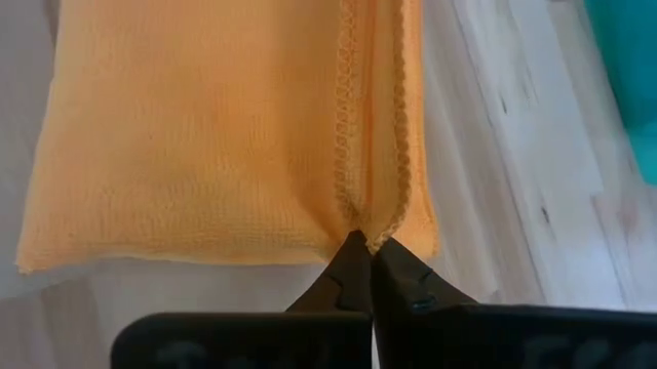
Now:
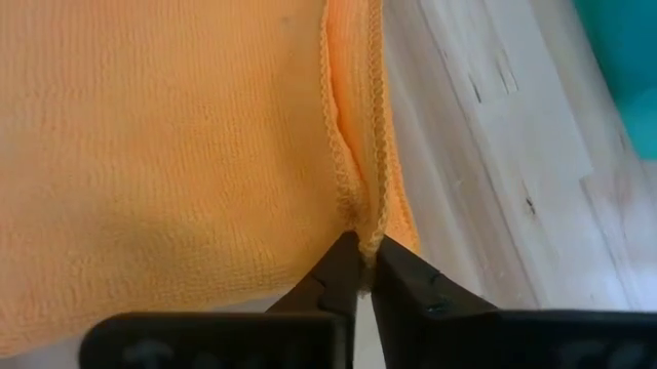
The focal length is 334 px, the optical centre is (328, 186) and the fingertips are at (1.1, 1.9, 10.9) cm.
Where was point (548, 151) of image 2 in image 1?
[563, 166]
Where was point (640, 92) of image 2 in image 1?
[649, 123]
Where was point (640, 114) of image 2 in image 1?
[648, 142]
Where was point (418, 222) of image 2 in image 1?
[440, 216]
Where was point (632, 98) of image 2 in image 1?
[643, 128]
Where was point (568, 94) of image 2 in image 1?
[584, 117]
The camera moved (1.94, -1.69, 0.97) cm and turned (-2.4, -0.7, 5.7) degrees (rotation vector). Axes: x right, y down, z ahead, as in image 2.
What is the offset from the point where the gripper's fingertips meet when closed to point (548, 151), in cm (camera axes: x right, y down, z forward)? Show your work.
In image 1: (563, 166)
Lens distortion: small
With the camera's turn undone = (563, 166) rotated by (2.4, 0.7, -5.7) degrees = (566, 128)
Disparity in y = 128 - 151 = -23 px
Pixels from centre = 128 - 186 = -58 px
Depth = (focal length * move down - pixels from centre * move ahead) / disparity = (334 * (-1.69) - (-58) * 0.97) / (-23) = (-564.46 - (-56.26)) / (-23) = -508.2 / (-23) = 22.1 cm
Right of the camera = (x - centre x) * depth / focal length = (548 - 328) * 22.1 / 334 = 14.6 cm
Down from the camera = (y - centre y) * depth / focal length = (151 - 186) * 22.1 / 334 = -2.3 cm
Offset = (right, down, depth) - fingertips = (14.6, -2.3, 22.1) - (1.1, 1.9, 10.9) = (13.5, -4.2, 11.2) cm
Between the fingers? no
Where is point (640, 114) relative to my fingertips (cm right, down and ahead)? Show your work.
In image 1: (648, 142)
Lens distortion: small
With the camera's turn undone = (648, 142) rotated by (2.4, 0.7, -5.7) degrees = (652, 95)
Disparity in y = 95 - 114 = -19 px
Pixels from centre = 95 - 186 = -91 px
Depth = (focal length * move down - pixels from centre * move ahead) / disparity = (334 * (-1.69) - (-91) * 0.97) / (-19) = (-564.46 - (-88.27)) / (-19) = -476.19 / (-19) = 25.1 cm
Right of the camera: about 23.7 cm
Down from the camera: about -5.5 cm
Offset = (right, down, depth) - fingertips = (23.7, -5.5, 25.1) - (1.1, 1.9, 10.9) = (22.6, -7.4, 14.2) cm
Between the fingers? no
